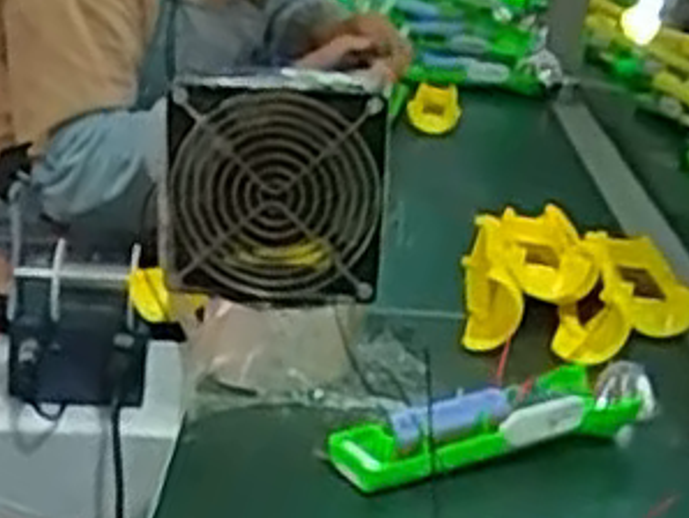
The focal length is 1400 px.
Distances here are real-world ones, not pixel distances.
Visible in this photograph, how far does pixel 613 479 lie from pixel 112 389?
0.508 m

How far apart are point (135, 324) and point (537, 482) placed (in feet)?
1.575

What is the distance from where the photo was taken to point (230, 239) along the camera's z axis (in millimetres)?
783

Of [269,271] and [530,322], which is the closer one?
[269,271]

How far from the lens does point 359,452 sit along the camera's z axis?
26.81 inches

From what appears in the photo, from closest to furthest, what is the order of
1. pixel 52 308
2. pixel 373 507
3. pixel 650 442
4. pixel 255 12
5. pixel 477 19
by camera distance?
pixel 373 507
pixel 650 442
pixel 52 308
pixel 255 12
pixel 477 19

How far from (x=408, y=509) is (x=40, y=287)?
0.523 metres

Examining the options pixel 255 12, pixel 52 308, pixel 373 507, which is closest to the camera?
pixel 373 507

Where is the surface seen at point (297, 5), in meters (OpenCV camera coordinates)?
(-0.053, -0.286, 1.573)

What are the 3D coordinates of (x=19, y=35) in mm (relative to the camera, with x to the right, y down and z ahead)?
(-292, -201, 1243)

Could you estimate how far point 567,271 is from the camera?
89.8cm

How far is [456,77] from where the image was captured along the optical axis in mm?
1602

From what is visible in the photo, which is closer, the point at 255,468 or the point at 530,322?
the point at 255,468

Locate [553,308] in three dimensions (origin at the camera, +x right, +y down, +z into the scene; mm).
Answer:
(132, 31, 895)

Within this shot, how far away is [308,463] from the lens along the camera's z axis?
2.316 ft

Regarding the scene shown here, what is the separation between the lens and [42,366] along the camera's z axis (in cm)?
112.4

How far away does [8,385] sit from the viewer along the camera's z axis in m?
1.149

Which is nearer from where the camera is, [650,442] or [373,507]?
[373,507]

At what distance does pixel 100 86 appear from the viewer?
1241mm

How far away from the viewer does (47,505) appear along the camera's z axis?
1.114m

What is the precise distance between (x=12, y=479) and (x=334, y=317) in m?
0.460

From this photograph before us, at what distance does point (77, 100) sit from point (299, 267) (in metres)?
0.528
